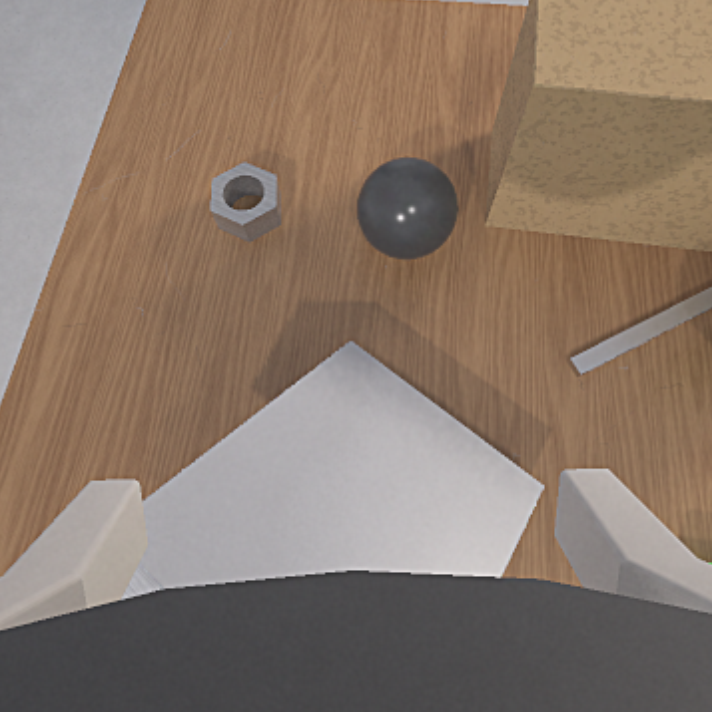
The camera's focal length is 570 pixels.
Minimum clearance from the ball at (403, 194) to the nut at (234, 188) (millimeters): 48
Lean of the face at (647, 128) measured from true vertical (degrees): 0
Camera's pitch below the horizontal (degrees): 71
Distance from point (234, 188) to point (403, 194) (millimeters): 115
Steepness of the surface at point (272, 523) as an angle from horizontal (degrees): 34
